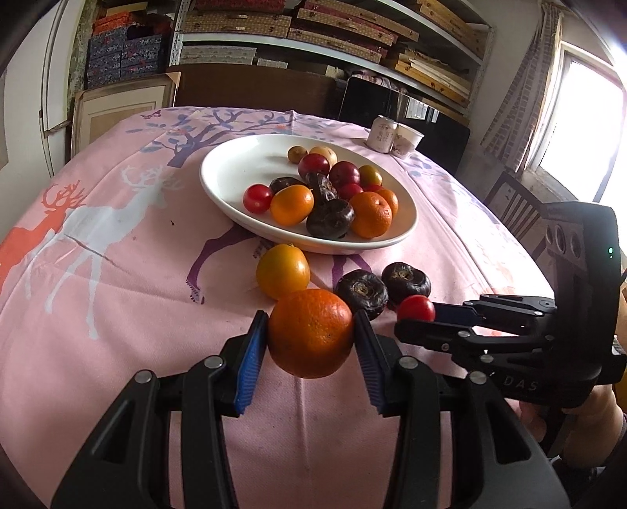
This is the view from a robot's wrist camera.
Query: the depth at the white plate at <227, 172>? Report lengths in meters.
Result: 0.262 m
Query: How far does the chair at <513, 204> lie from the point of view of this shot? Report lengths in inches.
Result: 28.2 in
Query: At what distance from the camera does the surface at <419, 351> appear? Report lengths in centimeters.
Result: 16.2 cm
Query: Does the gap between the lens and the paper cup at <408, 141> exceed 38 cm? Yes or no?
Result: Yes
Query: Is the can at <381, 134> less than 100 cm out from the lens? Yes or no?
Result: Yes
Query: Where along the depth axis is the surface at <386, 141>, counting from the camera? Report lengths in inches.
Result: 20.8 in
